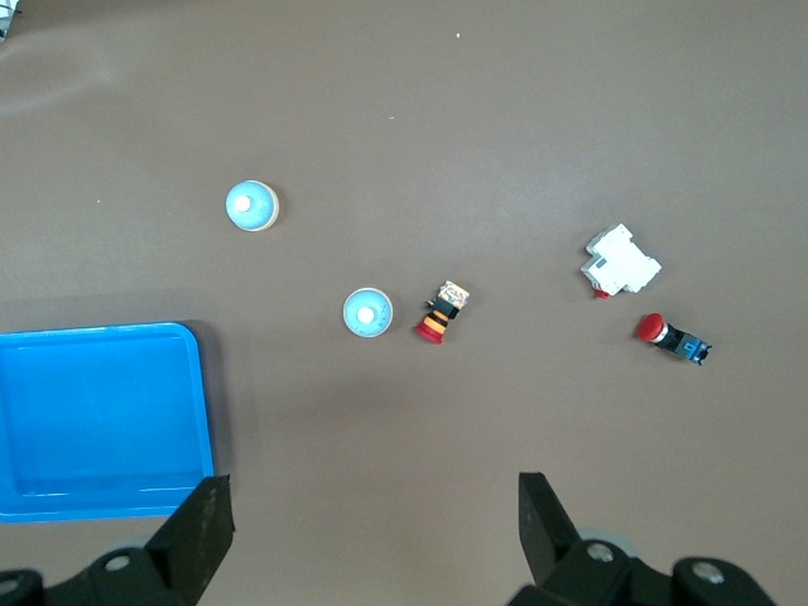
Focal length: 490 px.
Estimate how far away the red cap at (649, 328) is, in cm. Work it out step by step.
True size ≈ 3.7 cm
Endpoints: (640, 338), (662, 316)
Apparent size = √((662 − 640)² + (338 − 316)²) = 31 px
Depth = focal length × true size ÷ apparent size = 490 × 3.7 ÷ 31 = 58.5 cm
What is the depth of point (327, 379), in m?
0.655
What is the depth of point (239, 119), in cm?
62.7
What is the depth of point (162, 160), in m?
0.639
